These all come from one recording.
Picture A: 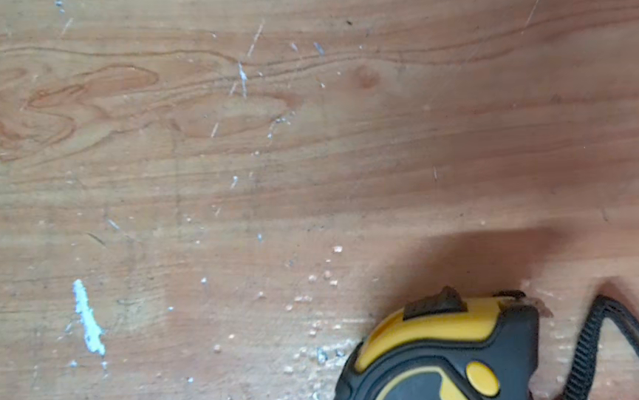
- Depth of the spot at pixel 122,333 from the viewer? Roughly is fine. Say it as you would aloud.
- Eight inches
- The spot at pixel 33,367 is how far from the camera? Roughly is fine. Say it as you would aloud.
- Nine inches
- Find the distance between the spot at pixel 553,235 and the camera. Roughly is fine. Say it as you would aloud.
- Six inches
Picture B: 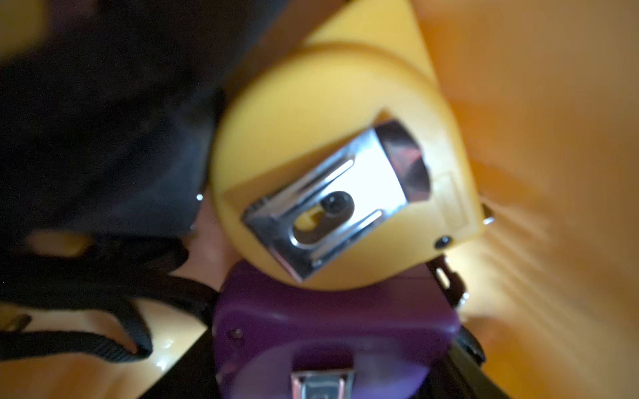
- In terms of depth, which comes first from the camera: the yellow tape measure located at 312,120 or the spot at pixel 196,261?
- The yellow tape measure located at 312,120
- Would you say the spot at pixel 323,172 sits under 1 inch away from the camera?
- No
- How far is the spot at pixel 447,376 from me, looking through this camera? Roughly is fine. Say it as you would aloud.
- Three inches
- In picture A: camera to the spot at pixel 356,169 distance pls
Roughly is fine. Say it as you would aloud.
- Seven inches
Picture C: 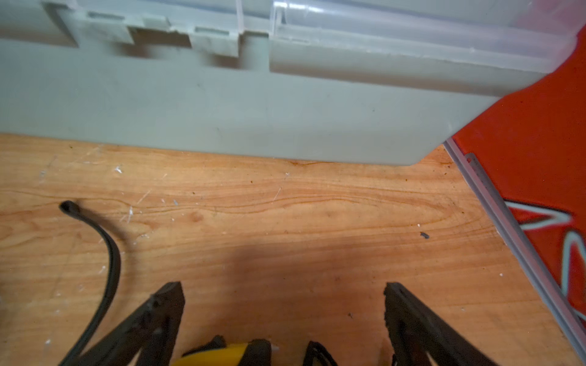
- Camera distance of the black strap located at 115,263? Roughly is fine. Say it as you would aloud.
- Five inches
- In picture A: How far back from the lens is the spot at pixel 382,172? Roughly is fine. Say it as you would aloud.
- Seven inches
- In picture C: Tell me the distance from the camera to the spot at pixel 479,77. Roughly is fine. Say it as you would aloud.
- Four inches
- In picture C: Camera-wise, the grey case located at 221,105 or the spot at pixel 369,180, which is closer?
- The grey case located at 221,105
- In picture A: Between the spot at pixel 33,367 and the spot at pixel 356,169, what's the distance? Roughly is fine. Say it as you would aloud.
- Six inches
